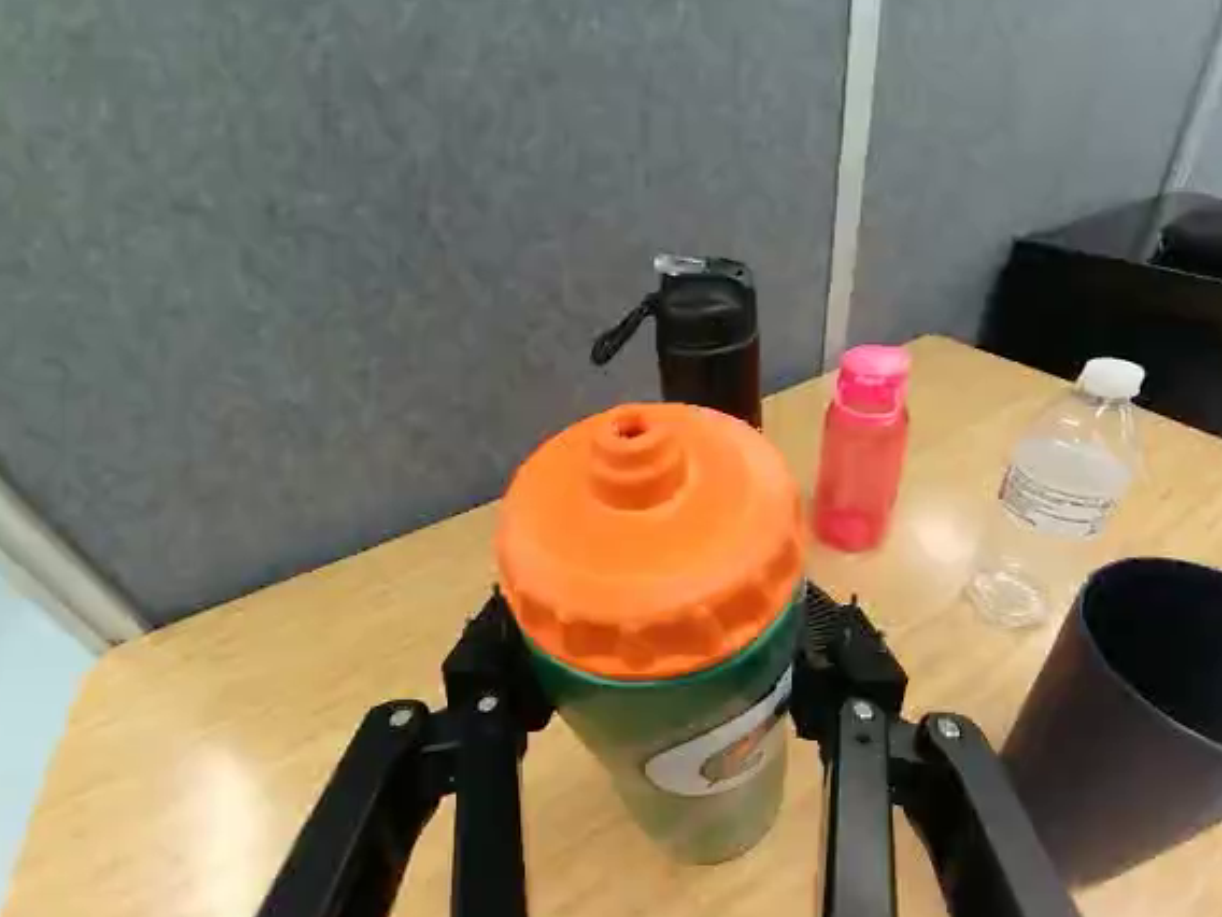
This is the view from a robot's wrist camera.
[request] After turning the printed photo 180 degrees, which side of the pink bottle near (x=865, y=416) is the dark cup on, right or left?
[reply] left
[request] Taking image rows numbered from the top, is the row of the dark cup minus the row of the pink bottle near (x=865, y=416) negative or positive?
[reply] positive
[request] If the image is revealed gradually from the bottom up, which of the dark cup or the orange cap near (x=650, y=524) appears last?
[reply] the orange cap
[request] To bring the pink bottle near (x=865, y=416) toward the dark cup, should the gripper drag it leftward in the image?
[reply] no
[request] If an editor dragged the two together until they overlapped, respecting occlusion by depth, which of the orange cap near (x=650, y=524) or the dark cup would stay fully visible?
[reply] the orange cap
